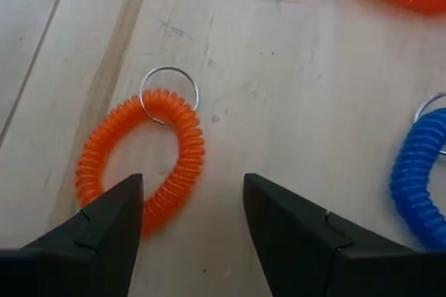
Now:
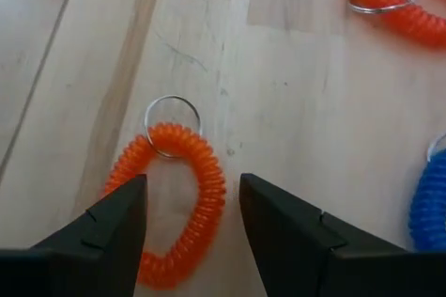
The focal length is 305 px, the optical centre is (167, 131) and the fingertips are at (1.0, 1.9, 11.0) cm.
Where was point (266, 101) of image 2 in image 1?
[252, 71]
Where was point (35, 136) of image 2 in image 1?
[32, 107]
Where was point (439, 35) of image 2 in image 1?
out of view
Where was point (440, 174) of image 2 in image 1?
[424, 136]
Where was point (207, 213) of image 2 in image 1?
[185, 173]
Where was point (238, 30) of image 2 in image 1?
[227, 4]
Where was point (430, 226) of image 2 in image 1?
[410, 185]
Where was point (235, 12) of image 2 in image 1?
out of view
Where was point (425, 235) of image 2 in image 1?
[405, 194]
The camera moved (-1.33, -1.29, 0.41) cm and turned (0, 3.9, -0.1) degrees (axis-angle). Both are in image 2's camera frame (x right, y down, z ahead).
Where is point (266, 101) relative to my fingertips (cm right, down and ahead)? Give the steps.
Match in image 1: (252, 71)
Lens distortion: small
With the camera's turn undone = (252, 71) rotated by (0, -3.9, 0.1) degrees = (230, 72)
Disparity in x = 230 - 266 = -36 px
Pixels from centre = 230 - 167 = 63 px
Depth = (focal length × move right - pixels from centre × move ahead) / disparity = (305 × (-1.33) - 63 × 0.41) / (-36) = (-405.65 - 25.83) / (-36) = -431.48 / (-36) = 12.0 cm
Right of the camera = (x - centre x) × depth / focal length = (266 - 167) × 12.0 / 305 = 3.9 cm
Down from the camera = (y - centre y) × depth / focal length = (101 - 131) × 12.0 / 305 = -1.2 cm
Offset = (right, down, depth) - fingertips = (3.9, -1.2, 12.0) - (1.0, 1.9, 11.0) = (2.9, -3.1, 1.0) cm
Between the fingers? no
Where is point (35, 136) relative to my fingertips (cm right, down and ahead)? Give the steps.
Match in image 1: (32, 107)
Lens distortion: small
With the camera's turn undone = (32, 107) rotated by (0, -3.9, 0.1) degrees = (6, 106)
Disparity in y = 106 - 136 = -30 px
Pixels from centre = 106 - 131 = -25 px
Depth = (focal length × move down - pixels from centre × move ahead) / disparity = (305 × (-1.29) - (-25) × 0.41) / (-30) = (-393.45 - (-10.25)) / (-30) = -383.2 / (-30) = 12.8 cm
Right of the camera = (x - centre x) × depth / focal length = (35 - 167) × 12.8 / 305 = -5.5 cm
Down from the camera = (y - centre y) × depth / focal length = (136 - 131) × 12.8 / 305 = 0.2 cm
Offset = (right, down, depth) - fingertips = (-5.5, 0.2, 12.8) - (1.0, 1.9, 11.0) = (-6.5, -1.7, 1.8) cm
Between the fingers? no
